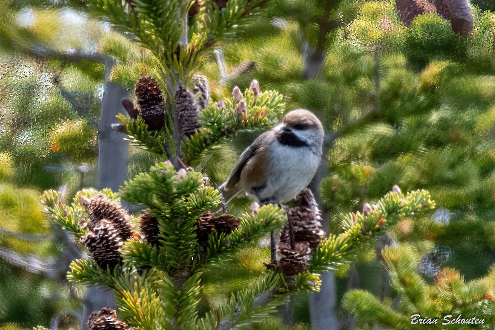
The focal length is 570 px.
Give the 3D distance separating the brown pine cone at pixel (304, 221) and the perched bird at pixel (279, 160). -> 14.6 cm
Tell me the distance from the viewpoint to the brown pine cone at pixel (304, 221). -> 38.6 cm
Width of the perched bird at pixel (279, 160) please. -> 6.4 cm
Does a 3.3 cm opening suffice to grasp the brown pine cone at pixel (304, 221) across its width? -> Yep
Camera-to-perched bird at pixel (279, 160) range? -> 52.5 cm
